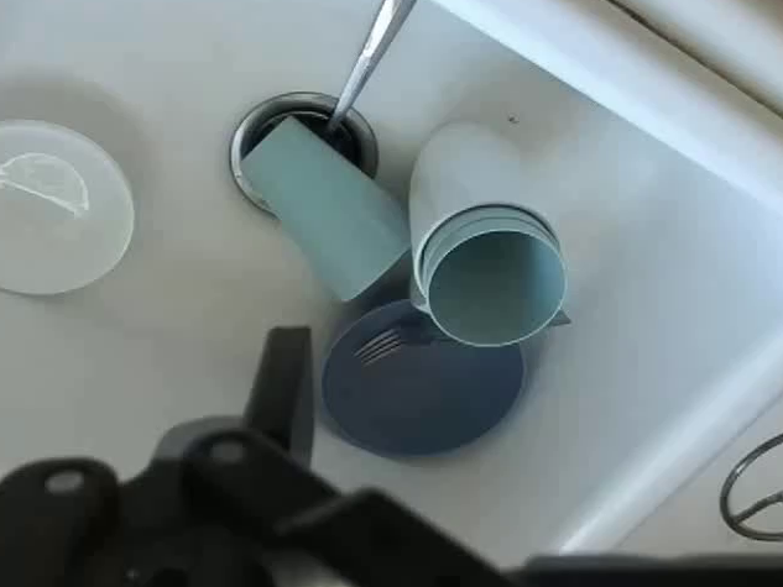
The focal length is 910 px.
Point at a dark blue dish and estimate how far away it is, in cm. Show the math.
Position in the image: (424, 393)
Opposite edges: (328, 352), (500, 422)
Size in the image = √((500 − 328)² + (422 − 352)²) = 186 px
Physical size ≈ 16.2 cm
Depth = focal length × physical size / size in the image = 910 × 16.2 / 186 = 79.3 cm
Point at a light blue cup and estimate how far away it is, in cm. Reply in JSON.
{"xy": [328, 206], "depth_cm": 65.7}
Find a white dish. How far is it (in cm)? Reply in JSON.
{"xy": [34, 206], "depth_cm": 67.0}
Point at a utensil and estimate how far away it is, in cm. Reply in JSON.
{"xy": [376, 45], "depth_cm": 64.7}
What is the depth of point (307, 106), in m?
0.677
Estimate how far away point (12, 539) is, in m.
0.098
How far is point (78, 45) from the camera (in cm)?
62.5
